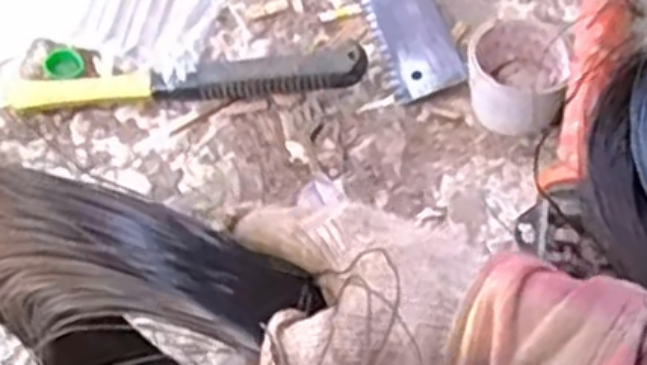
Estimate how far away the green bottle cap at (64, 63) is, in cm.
83.2
